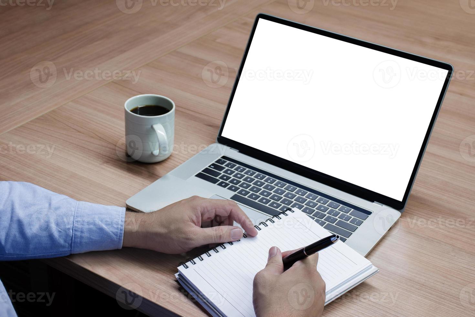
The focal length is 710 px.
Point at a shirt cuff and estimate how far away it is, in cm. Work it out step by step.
Pixel: (97, 227)
Edge pixels: (72, 237), (125, 215)
Apparent size = √((125 − 72)² + (237 − 215)²) = 57 px
Actual size ≈ 6.8 cm
Distance from the camera = focal length × actual size ÷ apparent size = 710 × 6.8 ÷ 57 = 84.7 cm
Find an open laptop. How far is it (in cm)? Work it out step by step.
Pixel: (316, 132)
Edge pixels: (129, 199), (447, 87)
Apparent size = √((447 − 129)² + (199 − 87)²) = 337 px
Actual size ≈ 45.9 cm
Distance from the camera = focal length × actual size ÷ apparent size = 710 × 45.9 ÷ 337 = 96.7 cm
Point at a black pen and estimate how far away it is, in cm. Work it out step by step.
Pixel: (309, 250)
Edge pixels: (283, 263), (339, 235)
Apparent size = √((339 − 283)² + (263 − 235)²) = 63 px
Actual size ≈ 7.0 cm
Distance from the camera = focal length × actual size ÷ apparent size = 710 × 7.0 ÷ 63 = 78.9 cm
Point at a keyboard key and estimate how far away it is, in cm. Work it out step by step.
Pixel: (255, 204)
Edge pixels: (231, 196), (278, 213)
Apparent size = √((278 − 231)² + (213 − 196)²) = 50 px
Actual size ≈ 6.6 cm
Distance from the camera = focal length × actual size ÷ apparent size = 710 × 6.6 ÷ 50 = 93.7 cm
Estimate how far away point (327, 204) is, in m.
0.931
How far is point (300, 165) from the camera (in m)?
0.981
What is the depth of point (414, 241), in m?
0.900
